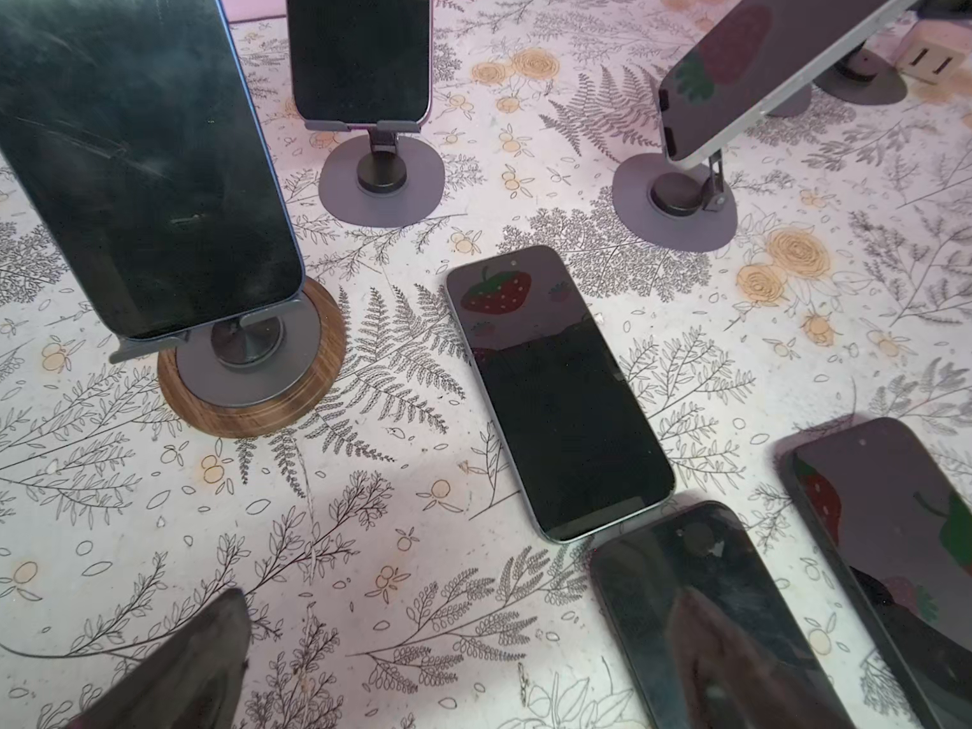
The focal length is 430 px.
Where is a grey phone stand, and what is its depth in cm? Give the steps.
Position in the image: (677, 208)
Opposite edges: (613, 205), (734, 200)
Apparent size = √((734 - 613)² + (205 - 200)²) = 121 px
Real size ≈ 8.5 cm
Depth = focal length × real size / apparent size = 430 × 8.5 / 121 = 30.2 cm
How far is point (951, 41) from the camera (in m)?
0.344
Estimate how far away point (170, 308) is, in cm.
15.6
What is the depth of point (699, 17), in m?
0.395
